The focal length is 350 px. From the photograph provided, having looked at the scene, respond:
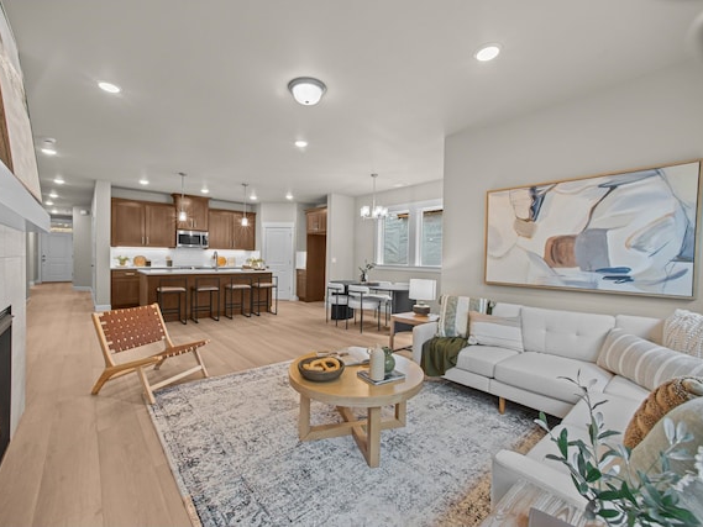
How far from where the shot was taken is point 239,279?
7004 mm

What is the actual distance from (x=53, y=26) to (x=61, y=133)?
7.68 ft

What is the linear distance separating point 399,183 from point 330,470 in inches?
217

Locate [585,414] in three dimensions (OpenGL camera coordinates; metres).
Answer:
(1.32, -0.85, -2.06)

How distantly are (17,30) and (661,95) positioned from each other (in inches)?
182

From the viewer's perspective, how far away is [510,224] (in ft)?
11.7

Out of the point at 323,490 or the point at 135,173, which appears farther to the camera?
the point at 135,173

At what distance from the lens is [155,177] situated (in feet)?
20.7

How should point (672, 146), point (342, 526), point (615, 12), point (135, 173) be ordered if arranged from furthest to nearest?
point (135, 173), point (672, 146), point (615, 12), point (342, 526)

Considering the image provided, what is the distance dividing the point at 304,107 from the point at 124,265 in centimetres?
616

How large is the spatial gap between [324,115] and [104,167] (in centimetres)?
425

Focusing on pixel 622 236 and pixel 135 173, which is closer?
pixel 622 236

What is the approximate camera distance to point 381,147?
462 cm

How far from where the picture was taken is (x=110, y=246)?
23.0ft

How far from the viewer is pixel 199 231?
830cm

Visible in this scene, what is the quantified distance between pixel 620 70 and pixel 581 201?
3.30 ft

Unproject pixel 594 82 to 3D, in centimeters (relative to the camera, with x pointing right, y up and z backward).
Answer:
(196, 147, -294)

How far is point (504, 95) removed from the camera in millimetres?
3167

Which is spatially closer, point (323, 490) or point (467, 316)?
point (323, 490)

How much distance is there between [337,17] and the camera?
2.20 metres

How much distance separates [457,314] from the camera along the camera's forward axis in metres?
3.48

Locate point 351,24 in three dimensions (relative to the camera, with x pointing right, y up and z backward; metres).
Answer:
(0.00, 1.53, -2.25)

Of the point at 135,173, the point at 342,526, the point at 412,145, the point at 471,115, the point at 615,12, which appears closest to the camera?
the point at 342,526
